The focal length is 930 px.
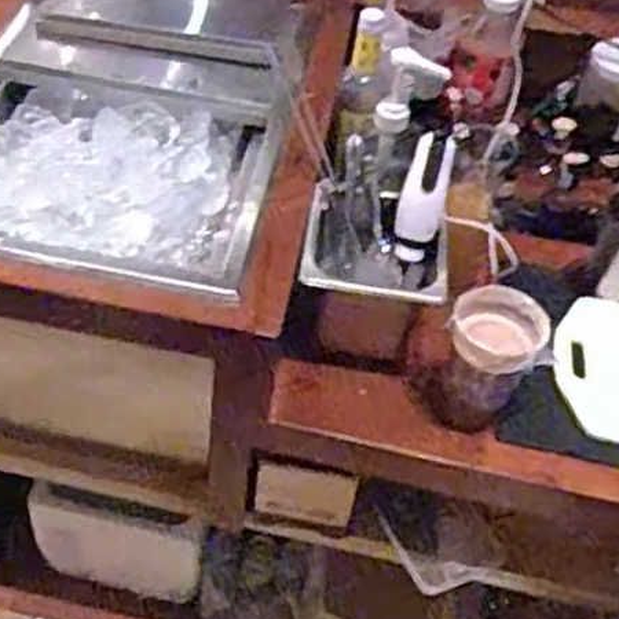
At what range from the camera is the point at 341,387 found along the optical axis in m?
1.134

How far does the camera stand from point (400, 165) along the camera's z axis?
117.7 cm

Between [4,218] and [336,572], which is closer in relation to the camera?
[4,218]

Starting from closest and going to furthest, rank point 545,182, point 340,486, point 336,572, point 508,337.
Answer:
point 508,337
point 340,486
point 545,182
point 336,572

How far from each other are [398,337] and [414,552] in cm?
32.6

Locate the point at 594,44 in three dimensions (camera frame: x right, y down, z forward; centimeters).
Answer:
(42.0, -39.6, 142.7)

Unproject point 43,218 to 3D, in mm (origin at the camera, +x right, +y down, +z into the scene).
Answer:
(-317, -109, 1072)

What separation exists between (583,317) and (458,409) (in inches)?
9.17

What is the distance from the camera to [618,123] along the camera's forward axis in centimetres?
143.1

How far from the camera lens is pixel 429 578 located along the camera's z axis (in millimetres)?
1248

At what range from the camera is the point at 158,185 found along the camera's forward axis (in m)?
1.126

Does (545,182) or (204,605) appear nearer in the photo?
(545,182)

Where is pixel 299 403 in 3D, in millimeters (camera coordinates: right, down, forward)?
(-15, 113, 1140)

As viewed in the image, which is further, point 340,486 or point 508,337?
point 340,486

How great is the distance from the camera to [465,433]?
111.2cm

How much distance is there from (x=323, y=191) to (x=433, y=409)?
0.287 meters

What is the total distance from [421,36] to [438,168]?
0.397 m

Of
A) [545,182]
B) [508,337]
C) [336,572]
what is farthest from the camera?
[336,572]

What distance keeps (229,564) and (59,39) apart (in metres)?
0.912

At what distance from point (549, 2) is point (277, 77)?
1.495ft

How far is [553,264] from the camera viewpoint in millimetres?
1261

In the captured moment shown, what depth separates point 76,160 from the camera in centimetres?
115.3

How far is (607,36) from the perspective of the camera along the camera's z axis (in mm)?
1419
